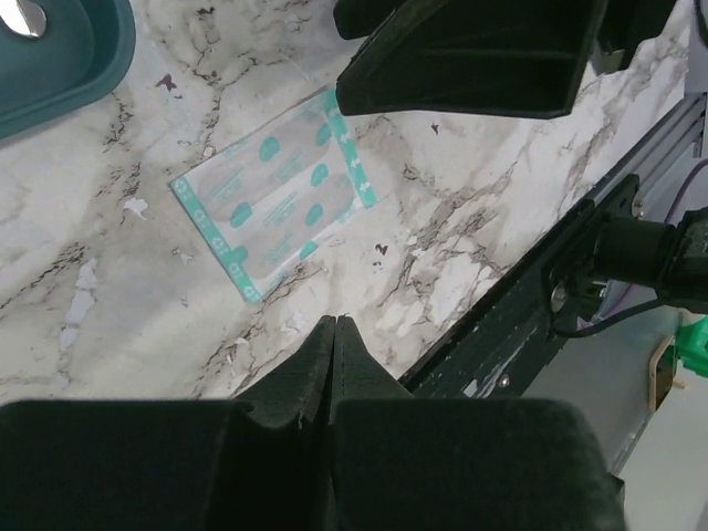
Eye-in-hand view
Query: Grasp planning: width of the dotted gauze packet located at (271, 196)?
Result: I'd put it at 6.3 centimeters.
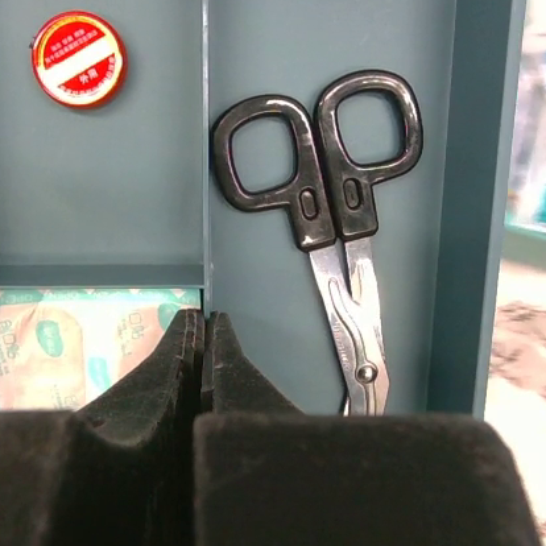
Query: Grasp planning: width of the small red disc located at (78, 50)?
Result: I'd put it at 2.6 centimeters.
